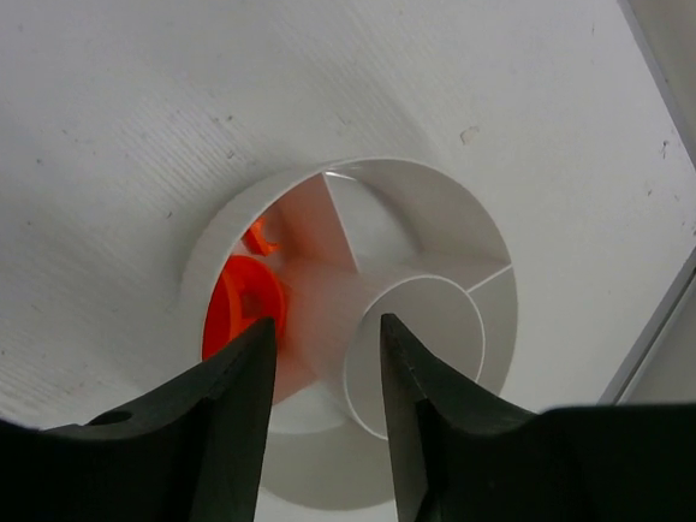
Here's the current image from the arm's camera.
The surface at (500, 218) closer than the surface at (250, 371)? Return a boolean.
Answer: False
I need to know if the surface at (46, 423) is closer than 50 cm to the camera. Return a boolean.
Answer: True
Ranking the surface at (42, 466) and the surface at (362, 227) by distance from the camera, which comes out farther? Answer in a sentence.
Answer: The surface at (362, 227) is further.
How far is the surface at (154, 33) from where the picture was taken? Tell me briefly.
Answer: Close to 22.6 cm.
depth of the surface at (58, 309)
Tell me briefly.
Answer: Estimated at 22.2 cm.
